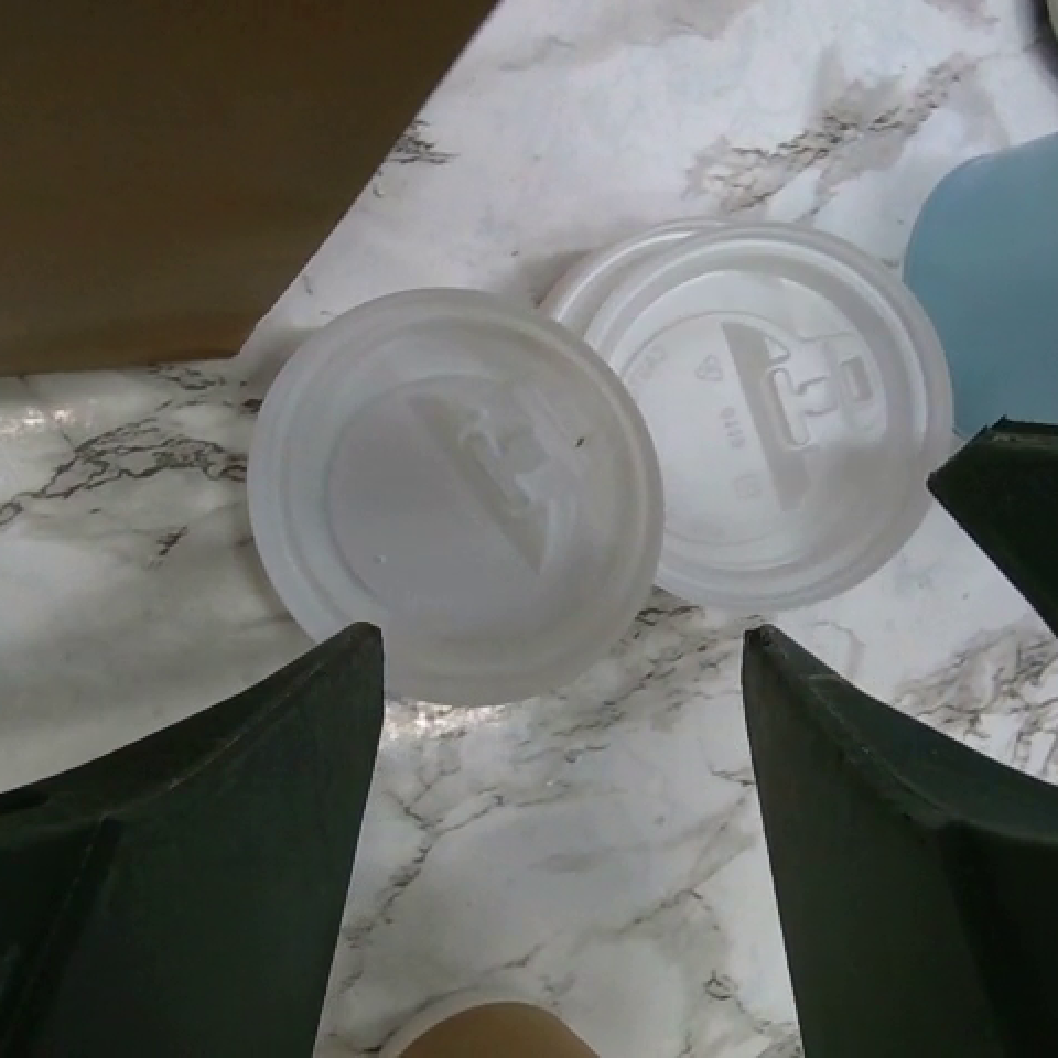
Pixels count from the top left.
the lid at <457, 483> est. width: 9 centimetres
